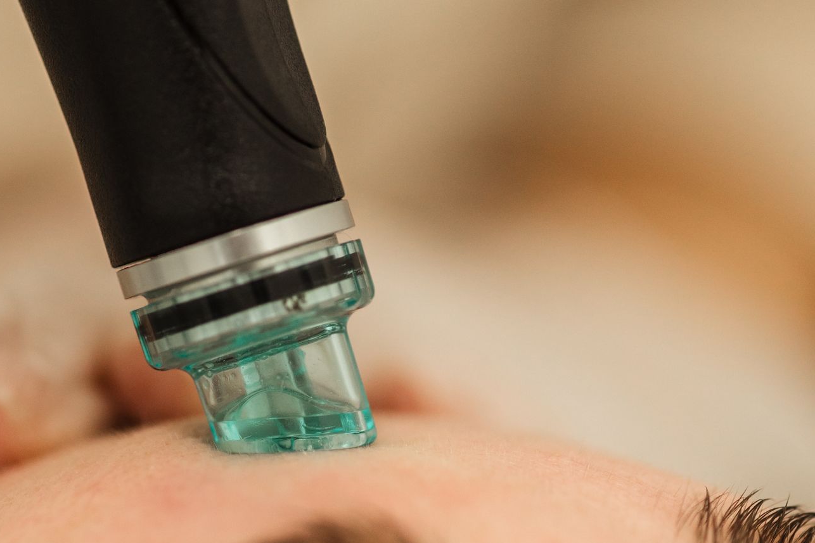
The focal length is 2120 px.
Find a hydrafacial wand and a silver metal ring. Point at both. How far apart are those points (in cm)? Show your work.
Hydrafacial wand: pixel (180, 90), depth ≈ 22.0 cm
Silver metal ring: pixel (236, 249), depth ≈ 22.0 cm
Gap across the image ≈ 1.7 cm
Depth gap = 22.0 − 22.0 = 0.0 cm
Distance = √(gap across the image² + depth gap²) = √(1.7² + 0.0²) = 1.7 cm
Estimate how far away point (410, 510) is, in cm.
23.2
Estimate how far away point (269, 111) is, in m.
0.221
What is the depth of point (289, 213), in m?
0.222
